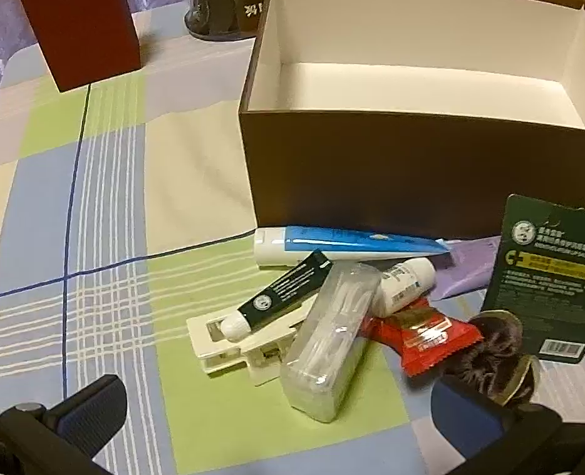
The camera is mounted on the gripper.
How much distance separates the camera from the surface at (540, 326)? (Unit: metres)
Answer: around 0.271 metres
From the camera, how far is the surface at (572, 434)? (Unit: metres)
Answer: around 0.073 metres
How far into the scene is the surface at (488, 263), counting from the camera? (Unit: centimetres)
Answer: around 31.8 centimetres
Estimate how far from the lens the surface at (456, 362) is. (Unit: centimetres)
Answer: around 26.7 centimetres
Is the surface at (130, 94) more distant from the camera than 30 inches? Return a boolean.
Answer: false
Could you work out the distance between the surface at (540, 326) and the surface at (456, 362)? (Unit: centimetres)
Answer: around 6.4 centimetres
